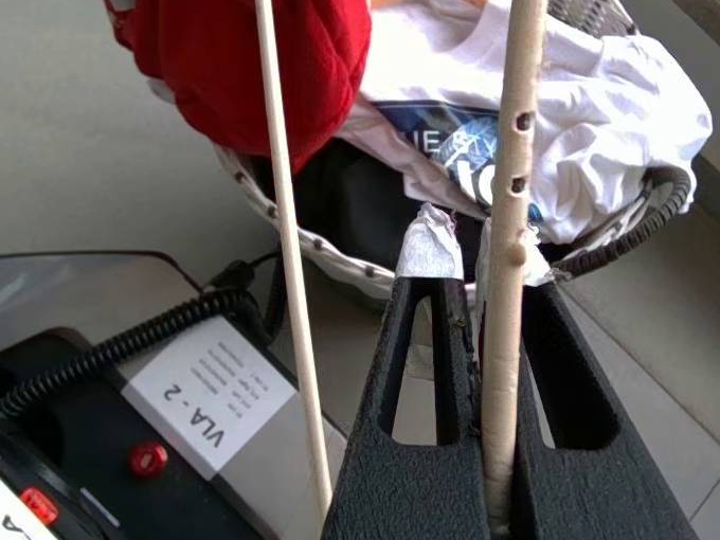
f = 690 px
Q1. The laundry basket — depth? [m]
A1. I'd estimate 0.620 m.

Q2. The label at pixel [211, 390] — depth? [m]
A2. I'd estimate 0.556 m.

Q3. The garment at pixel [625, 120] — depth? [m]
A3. I'd estimate 0.548 m.

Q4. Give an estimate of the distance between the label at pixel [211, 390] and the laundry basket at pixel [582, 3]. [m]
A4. Around 0.467 m, point to point.

